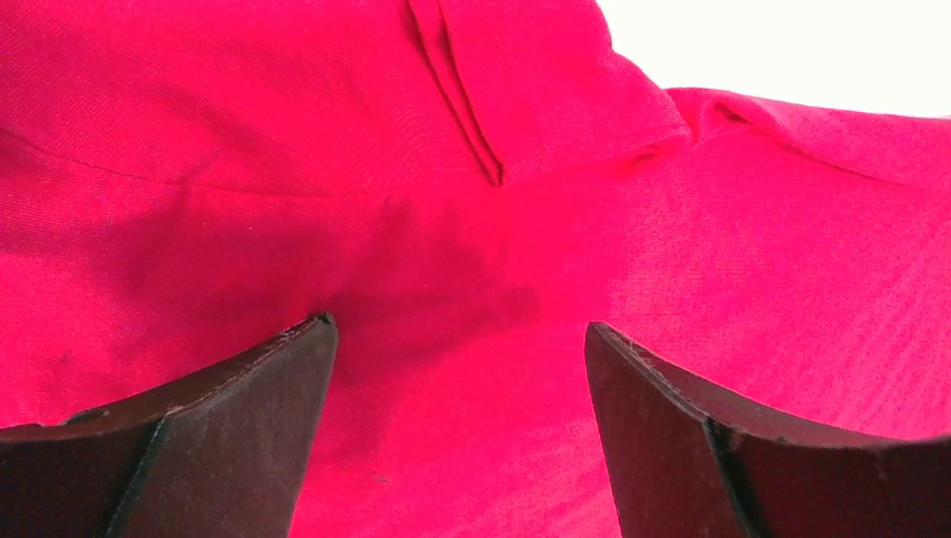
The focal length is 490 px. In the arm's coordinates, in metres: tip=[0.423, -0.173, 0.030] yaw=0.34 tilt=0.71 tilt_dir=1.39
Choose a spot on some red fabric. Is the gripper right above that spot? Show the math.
Red fabric: at (411, 167)
Where the gripper would land: (436, 310)
Error right in the picture ~ -0.007 m
Error up in the picture ~ 0.048 m
Picture right, in the arm's axes = (cos(yaw), sin(yaw)) = (cos(0.34), sin(0.34)) = (0.943, 0.333)
Picture up, in the arm's axes = (-sin(yaw), cos(yaw)) = (-0.333, 0.943)
Move = error right * picture right + error up * picture up = -0.007 * (0.943, 0.333) + 0.048 * (-0.333, 0.943) = (-0.023, 0.043) m
New position = tip + move = (0.423, -0.173) + (-0.023, 0.043) = (0.400, -0.130) m
Distance to move = sqrt((-0.023)**2 + 0.043**2) = 0.049 m
Lined up (within 0.02 m)? 0.049 >= 0.02, so no
